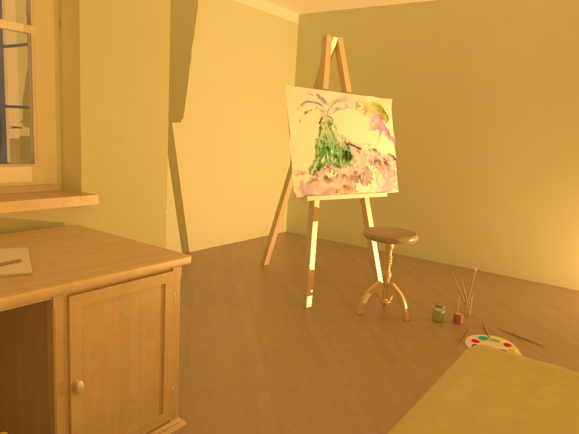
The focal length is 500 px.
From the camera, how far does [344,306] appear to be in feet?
11.2

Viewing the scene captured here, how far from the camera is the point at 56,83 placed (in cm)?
209

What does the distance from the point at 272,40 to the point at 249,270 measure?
2453mm

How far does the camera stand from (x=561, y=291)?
13.3ft

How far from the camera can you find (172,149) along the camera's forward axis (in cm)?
427

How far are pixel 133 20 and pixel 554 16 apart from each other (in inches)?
136

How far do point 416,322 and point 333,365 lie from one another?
89cm

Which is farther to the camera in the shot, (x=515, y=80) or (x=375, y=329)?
(x=515, y=80)

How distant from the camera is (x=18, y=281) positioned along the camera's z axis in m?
1.31

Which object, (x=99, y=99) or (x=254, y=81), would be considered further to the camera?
(x=254, y=81)

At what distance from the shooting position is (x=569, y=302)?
379cm

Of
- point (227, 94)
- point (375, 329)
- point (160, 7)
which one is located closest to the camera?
point (160, 7)

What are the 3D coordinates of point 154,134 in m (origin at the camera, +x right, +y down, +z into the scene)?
(-0.63, -0.39, 2.36)

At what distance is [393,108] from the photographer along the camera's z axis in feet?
16.1

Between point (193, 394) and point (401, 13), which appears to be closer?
point (193, 394)

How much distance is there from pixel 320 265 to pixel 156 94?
247cm

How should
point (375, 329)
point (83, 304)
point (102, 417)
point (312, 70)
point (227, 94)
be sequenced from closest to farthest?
1. point (83, 304)
2. point (102, 417)
3. point (375, 329)
4. point (227, 94)
5. point (312, 70)

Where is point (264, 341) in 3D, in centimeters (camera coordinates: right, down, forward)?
(-14, 69, 277)

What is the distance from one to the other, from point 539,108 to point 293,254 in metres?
2.47

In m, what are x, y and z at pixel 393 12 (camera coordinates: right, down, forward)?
(1.00, -1.96, 4.80)

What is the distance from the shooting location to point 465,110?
4.51 metres

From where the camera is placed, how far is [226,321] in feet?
9.91

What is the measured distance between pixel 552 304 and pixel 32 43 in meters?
3.69
